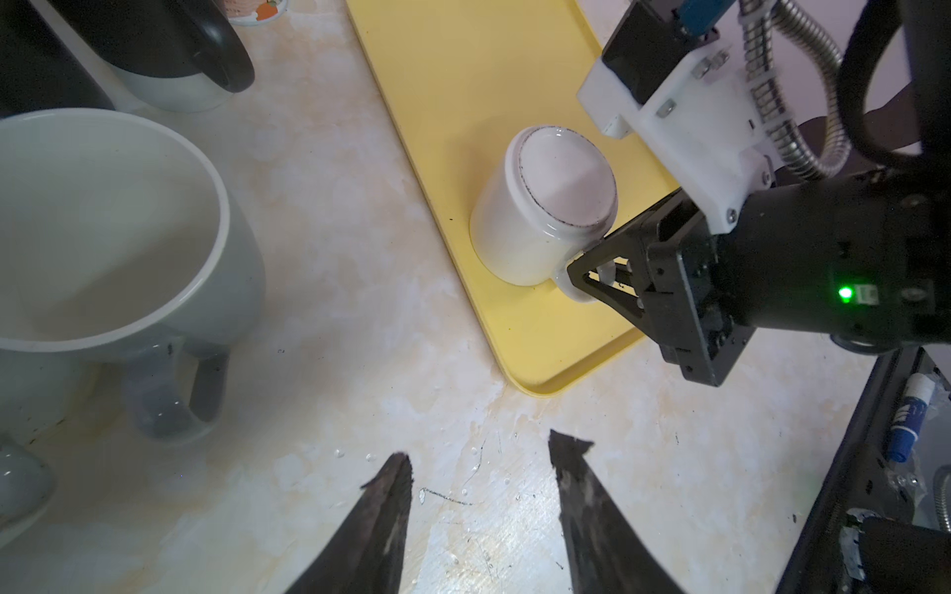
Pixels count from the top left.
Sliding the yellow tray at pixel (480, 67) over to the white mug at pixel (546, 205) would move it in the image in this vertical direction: down.
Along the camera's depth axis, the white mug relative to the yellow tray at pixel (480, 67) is closer.
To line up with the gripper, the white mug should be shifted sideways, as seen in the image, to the left.
